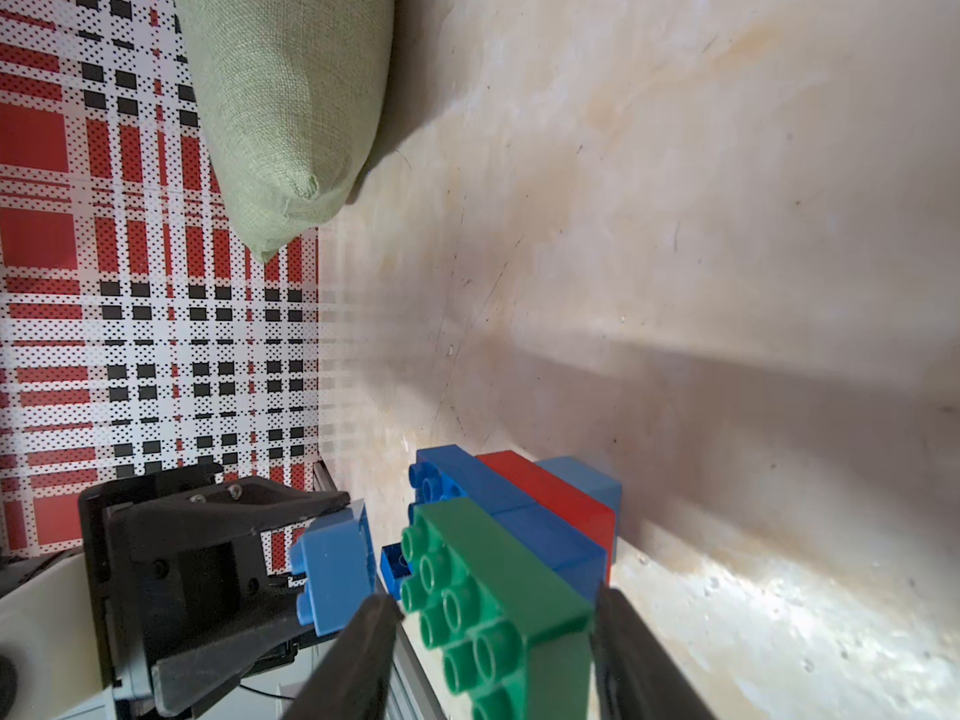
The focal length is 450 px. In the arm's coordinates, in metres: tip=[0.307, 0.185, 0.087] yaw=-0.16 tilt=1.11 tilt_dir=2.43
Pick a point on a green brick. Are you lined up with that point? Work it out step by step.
Green brick: pixel (508, 615)
Where the gripper would land, going straight down: (490, 628)
Offset right in the picture: about 0.008 m
Offset up in the picture: about 0.005 m
Picture right, in the arm's axes = (cos(yaw), sin(yaw)) = (cos(-0.16), sin(-0.16)) = (0.987, -0.159)
Picture up, in the arm's axes = (-sin(yaw), cos(yaw)) = (0.159, 0.987)
Move = offset right * picture right + offset up * picture up = 0.008 * (0.987, -0.159) + 0.005 * (0.159, 0.987) = (0.009, 0.004) m
New position = tip + move = (0.307, 0.185) + (0.009, 0.004) = (0.316, 0.189) m
Distance to move = sqrt(0.009^2 + 0.004^2) = 0.010 m
Lined up (within 0.02 m)? 0.010 < 0.02, so yes
